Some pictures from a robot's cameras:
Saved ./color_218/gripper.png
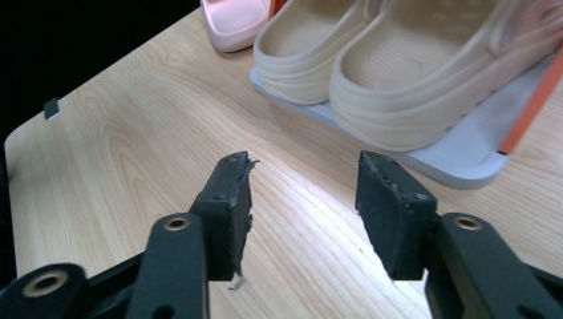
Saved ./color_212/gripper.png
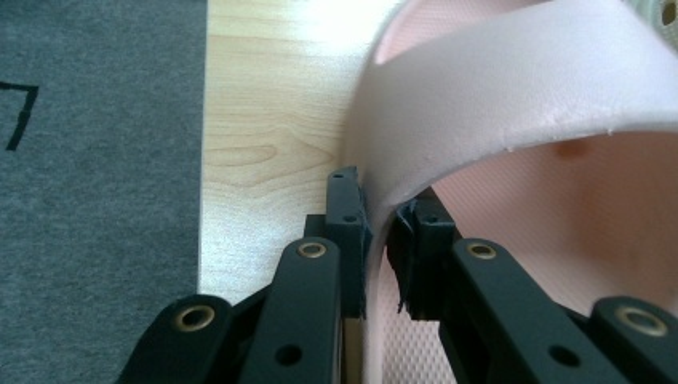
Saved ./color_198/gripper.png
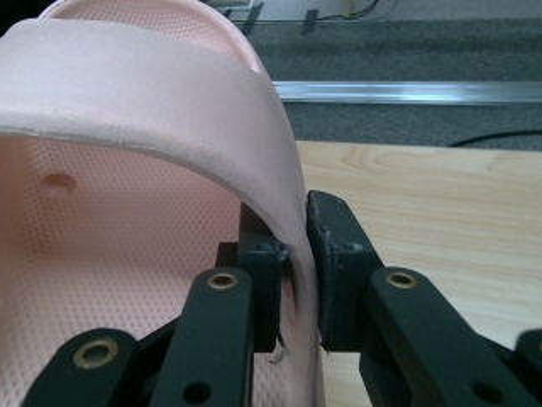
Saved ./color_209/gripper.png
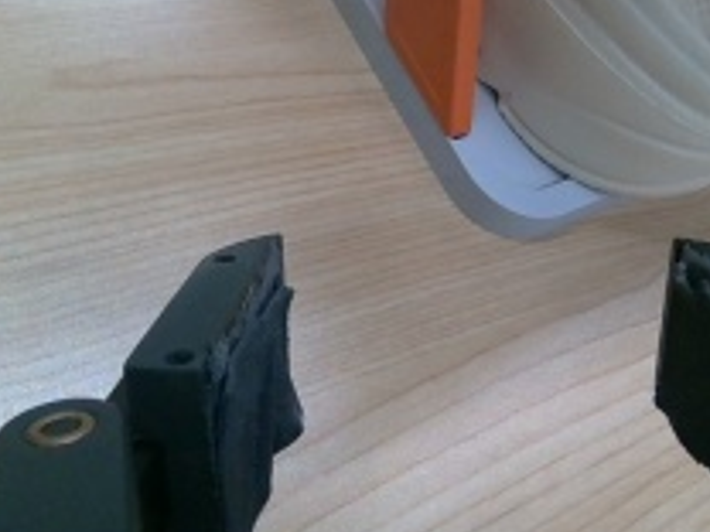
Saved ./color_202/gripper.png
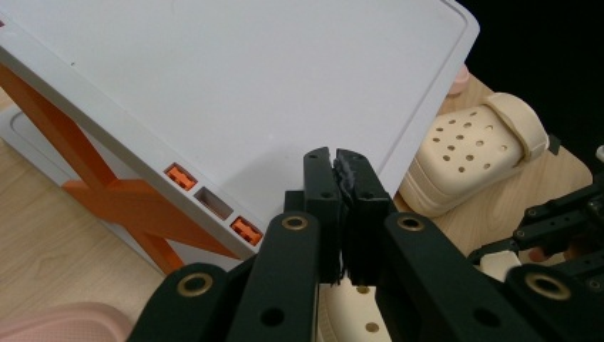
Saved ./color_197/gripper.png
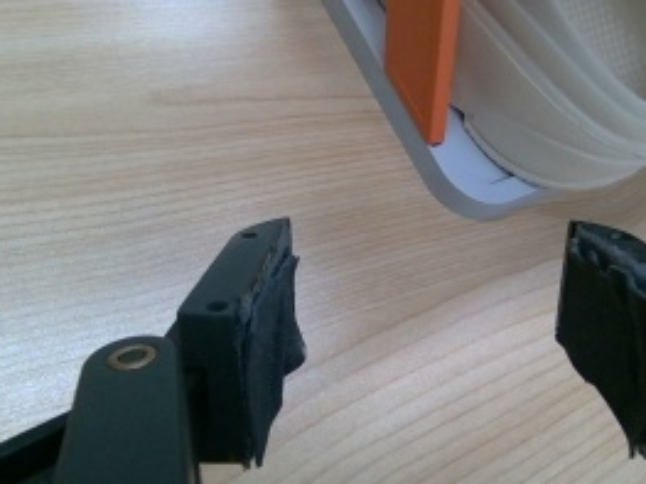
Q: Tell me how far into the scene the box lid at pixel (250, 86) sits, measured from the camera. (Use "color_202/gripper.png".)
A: Approx. 127 millimeters
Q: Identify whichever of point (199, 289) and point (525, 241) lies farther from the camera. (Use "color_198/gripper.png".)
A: Point (525, 241)
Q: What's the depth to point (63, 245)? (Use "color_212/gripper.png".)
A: Approx. 675 millimeters
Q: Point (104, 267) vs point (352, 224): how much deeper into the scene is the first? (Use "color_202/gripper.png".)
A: Approx. 145 millimeters
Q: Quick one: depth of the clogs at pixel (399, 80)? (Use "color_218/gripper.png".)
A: Approx. 207 millimeters
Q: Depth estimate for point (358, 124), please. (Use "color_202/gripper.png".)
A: Approx. 137 millimeters
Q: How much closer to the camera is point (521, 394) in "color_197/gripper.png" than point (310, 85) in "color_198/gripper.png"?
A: 1106 millimeters
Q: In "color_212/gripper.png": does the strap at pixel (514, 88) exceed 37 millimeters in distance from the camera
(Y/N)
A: Y
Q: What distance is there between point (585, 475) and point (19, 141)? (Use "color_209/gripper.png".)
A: Approx. 156 millimeters
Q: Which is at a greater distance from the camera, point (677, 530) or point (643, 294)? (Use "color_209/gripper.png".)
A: Point (643, 294)
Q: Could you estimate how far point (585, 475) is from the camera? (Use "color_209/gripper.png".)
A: Approx. 181 millimeters
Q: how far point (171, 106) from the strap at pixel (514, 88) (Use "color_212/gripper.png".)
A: Approx. 897 millimeters
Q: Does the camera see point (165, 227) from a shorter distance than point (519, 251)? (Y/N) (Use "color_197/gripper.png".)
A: Y
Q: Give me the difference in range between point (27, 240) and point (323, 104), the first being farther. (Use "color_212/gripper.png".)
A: Approx. 498 millimeters
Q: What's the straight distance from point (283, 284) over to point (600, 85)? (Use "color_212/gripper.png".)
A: Approx. 82 millimeters
